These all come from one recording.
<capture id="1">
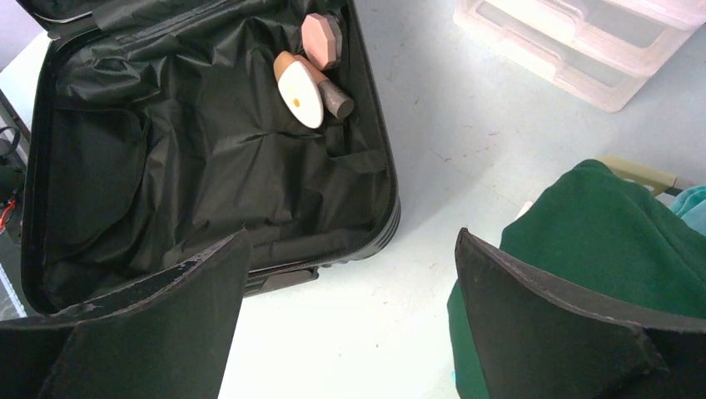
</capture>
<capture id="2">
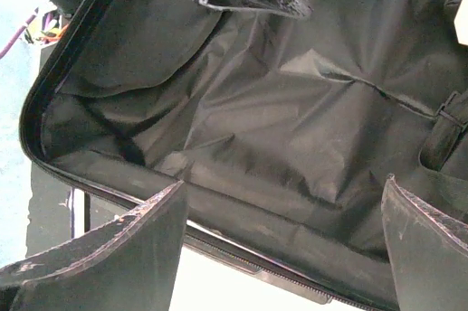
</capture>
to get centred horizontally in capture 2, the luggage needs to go left.
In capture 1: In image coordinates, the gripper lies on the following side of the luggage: right.
